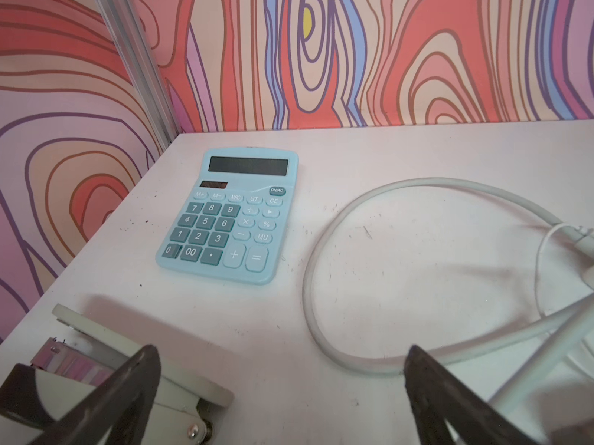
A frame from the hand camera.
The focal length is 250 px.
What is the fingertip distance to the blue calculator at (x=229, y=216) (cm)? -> 17.0
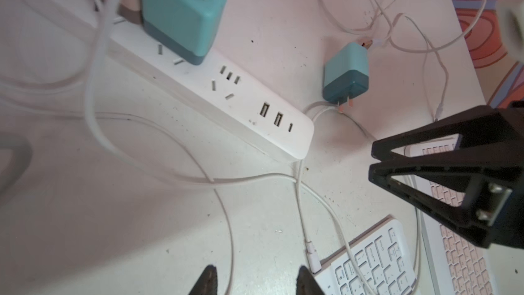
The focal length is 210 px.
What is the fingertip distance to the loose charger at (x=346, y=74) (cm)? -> 19.3
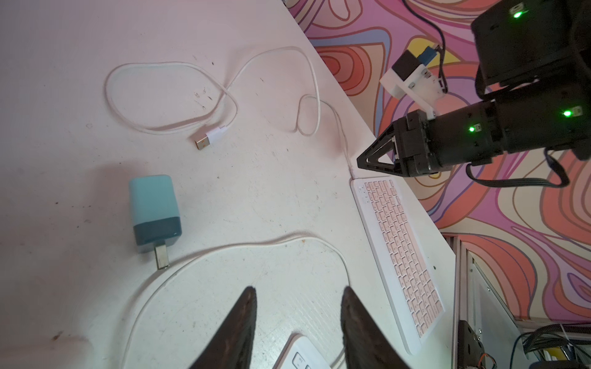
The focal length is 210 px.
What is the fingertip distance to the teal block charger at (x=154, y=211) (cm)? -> 11.0
